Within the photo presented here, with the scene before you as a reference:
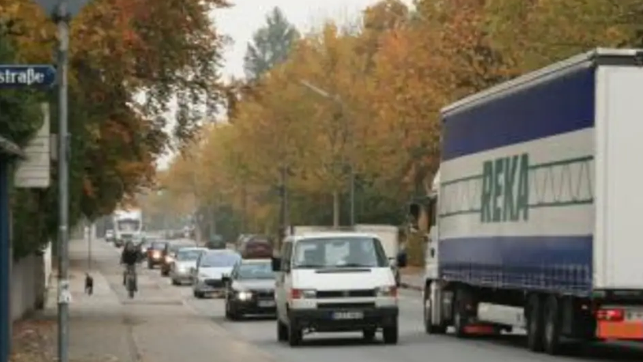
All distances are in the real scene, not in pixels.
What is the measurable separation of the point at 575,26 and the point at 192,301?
2212 centimetres

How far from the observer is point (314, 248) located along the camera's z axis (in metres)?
29.5

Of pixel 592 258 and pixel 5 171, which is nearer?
pixel 5 171

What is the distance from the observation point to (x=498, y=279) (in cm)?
2735

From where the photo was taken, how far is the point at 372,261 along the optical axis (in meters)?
29.0

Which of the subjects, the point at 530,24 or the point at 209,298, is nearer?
the point at 530,24

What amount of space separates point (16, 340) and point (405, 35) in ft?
154

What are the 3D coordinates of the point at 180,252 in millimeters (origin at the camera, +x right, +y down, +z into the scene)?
(-6709, 3395, 75820)

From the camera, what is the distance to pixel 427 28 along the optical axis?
62.5 m

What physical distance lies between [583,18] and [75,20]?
1508 centimetres

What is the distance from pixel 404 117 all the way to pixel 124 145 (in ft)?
78.1

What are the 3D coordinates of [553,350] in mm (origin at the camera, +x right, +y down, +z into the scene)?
(3676, 2673, 25290)

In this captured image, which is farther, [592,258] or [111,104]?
[111,104]

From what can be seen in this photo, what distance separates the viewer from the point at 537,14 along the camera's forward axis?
4096 cm

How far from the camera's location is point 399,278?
2723 inches

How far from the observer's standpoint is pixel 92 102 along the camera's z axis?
122ft

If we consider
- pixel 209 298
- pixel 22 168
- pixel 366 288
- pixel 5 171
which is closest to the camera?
pixel 5 171

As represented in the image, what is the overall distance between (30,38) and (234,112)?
63.1ft

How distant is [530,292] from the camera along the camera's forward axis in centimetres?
2585

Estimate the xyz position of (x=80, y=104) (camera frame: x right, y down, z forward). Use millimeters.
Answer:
(-5189, -1652, 34236)

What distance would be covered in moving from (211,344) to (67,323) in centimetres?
1643

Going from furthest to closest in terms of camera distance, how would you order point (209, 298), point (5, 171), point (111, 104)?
point (209, 298)
point (111, 104)
point (5, 171)

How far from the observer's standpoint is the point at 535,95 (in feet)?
81.9
